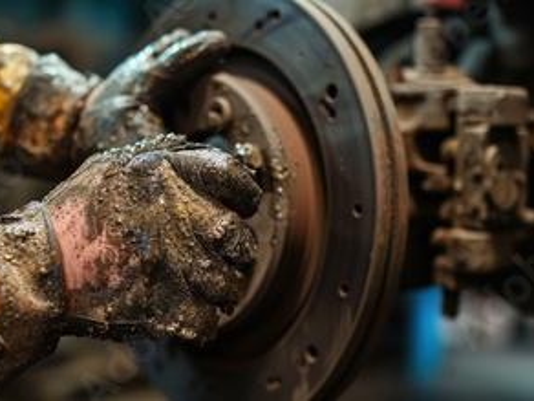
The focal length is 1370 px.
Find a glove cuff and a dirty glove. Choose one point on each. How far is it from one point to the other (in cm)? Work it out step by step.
Glove cuff: at (48, 118), depth ≈ 99.6 cm
Dirty glove: at (154, 240), depth ≈ 77.2 cm
Offset in the image plane ≈ 12.0 cm
Depth offset = 99.6 − 77.2 = 22.4 cm
Distance = √(offset in the image plane² + depth offset²) = √(12.0² + 22.4²) = 25.4 cm
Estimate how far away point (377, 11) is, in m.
1.23
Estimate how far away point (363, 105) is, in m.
0.88
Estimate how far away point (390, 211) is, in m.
0.87
